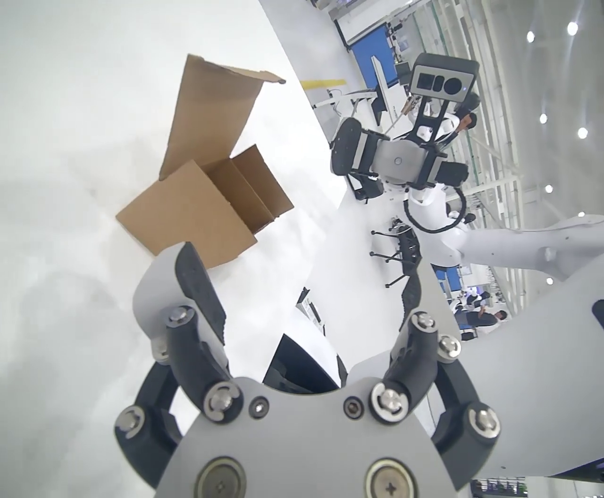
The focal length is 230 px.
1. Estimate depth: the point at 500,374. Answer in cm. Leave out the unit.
30.3
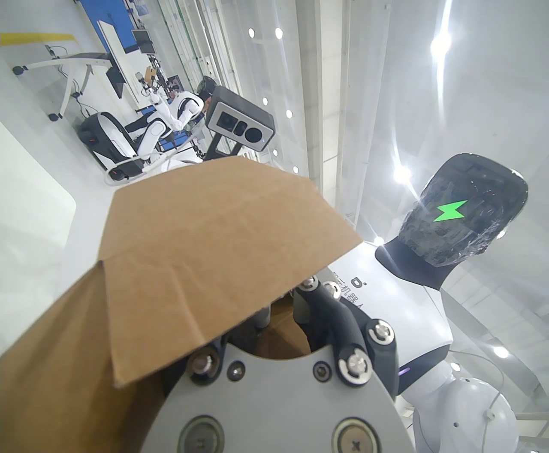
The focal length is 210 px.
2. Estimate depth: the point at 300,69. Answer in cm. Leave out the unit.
499.2
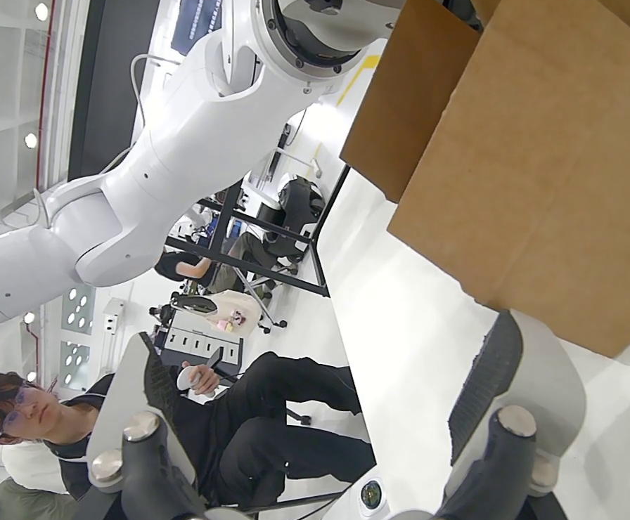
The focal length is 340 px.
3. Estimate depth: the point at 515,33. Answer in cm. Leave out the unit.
8.7
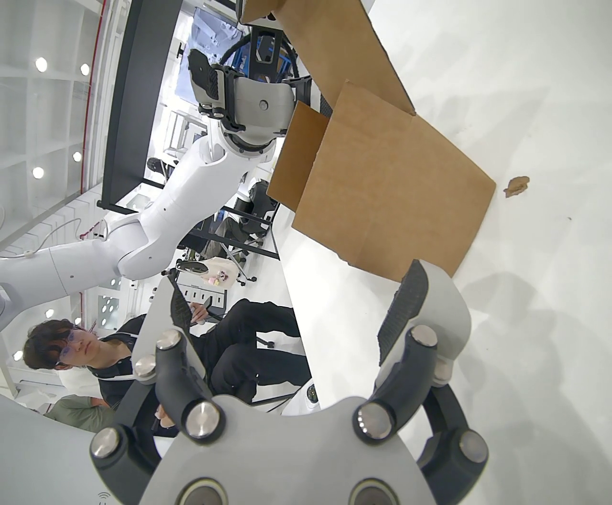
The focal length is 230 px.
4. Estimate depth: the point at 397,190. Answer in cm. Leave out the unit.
12.7
